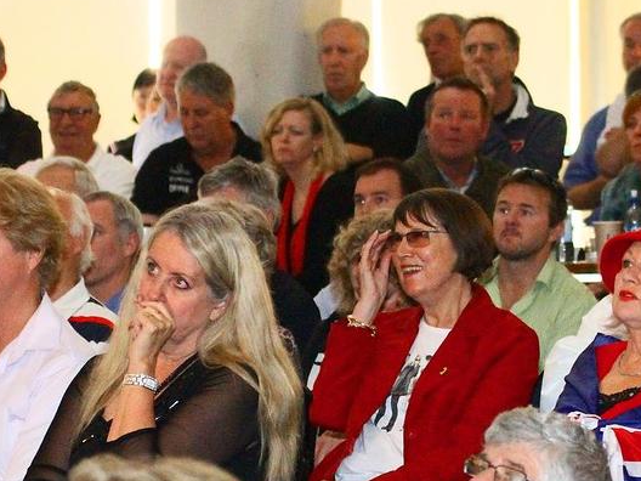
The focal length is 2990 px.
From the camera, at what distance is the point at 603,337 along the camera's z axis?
7.19 m

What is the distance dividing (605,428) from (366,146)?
6710mm

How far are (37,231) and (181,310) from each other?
0.99 meters

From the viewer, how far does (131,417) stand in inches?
225

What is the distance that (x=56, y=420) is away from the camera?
20.0ft

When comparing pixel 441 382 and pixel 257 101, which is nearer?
pixel 441 382

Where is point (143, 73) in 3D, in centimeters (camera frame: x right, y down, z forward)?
(-102, -97, 1738)

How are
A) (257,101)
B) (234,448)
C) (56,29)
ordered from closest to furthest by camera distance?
1. (234,448)
2. (257,101)
3. (56,29)

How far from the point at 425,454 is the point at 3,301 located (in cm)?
110

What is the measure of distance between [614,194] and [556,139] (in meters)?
1.15

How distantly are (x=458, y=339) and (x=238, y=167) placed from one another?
2855 millimetres

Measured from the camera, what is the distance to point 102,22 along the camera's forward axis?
63.3 ft

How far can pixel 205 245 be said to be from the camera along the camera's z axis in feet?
20.0

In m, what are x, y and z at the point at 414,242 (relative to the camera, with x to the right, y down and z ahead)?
(0.24, 0.00, 7.74)

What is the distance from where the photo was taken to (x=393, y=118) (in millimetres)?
13186

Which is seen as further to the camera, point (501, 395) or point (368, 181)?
point (368, 181)

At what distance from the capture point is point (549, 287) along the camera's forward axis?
903 cm

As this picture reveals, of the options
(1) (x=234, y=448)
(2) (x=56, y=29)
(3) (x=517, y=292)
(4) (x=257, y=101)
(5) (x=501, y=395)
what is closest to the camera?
(1) (x=234, y=448)

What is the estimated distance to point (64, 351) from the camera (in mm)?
6756

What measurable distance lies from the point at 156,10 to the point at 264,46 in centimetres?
524

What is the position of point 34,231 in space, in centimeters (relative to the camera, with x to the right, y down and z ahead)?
(-66, -2, 694)

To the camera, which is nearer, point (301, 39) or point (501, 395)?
point (501, 395)

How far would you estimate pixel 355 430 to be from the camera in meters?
7.63
